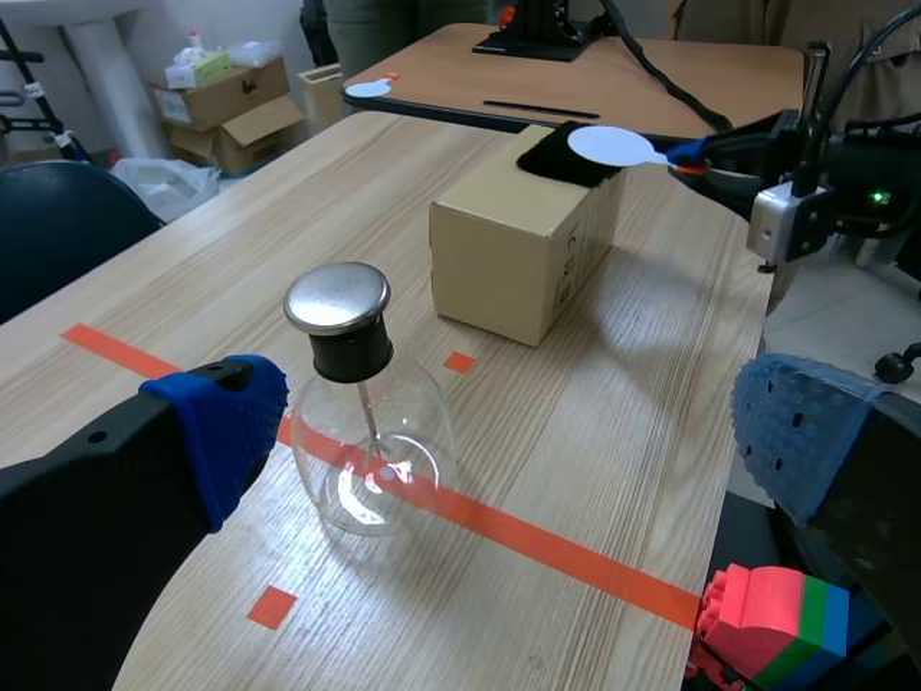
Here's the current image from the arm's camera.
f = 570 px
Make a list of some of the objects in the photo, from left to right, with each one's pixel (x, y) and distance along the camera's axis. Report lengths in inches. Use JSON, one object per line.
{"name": "brown cardboard box", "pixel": [19, 157], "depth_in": 71.6}
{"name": "dark blue chair", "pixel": [61, 220], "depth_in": 22.4}
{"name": "white plastic bag", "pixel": [170, 189], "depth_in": 74.0}
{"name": "brown cardboard box", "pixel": [242, 89], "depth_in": 80.5}
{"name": "brown cardboard box", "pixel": [242, 143], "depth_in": 80.0}
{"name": "white plastic bag", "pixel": [251, 53], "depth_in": 81.5}
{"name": "brown cardboard box", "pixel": [321, 87], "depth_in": 73.1}
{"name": "clear glass bottle", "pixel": [373, 435], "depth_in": 11.5}
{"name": "brown cardboard box", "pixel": [511, 246], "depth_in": 15.8}
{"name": "black cloth", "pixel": [553, 159], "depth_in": 17.8}
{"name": "colorful toy block", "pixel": [776, 628], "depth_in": 10.1}

